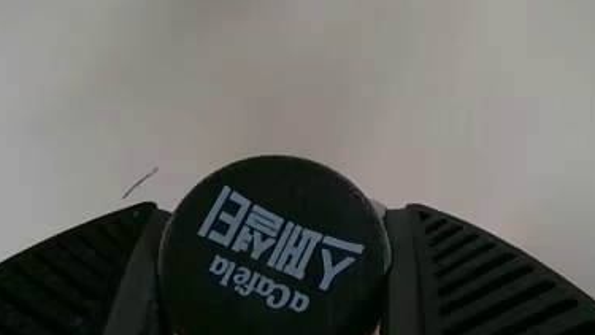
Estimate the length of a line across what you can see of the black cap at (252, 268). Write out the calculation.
Real size ≈ 3.8 cm
Edges: (161, 252), (381, 291)
Apparent size = √((381 − 161)² + (291 − 252)²) = 223 px
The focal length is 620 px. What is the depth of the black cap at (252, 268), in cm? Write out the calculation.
Depth = focal length × real size / apparent size = 620 × 3.8 / 223 = 10.6 cm
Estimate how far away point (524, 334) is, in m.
0.086
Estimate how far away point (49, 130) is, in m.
0.332
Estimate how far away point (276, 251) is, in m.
0.105
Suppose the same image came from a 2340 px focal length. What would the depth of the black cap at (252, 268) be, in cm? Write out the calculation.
Depth = focal length × real size / apparent size = 2340 × 3.8 / 223 = 39.9 cm
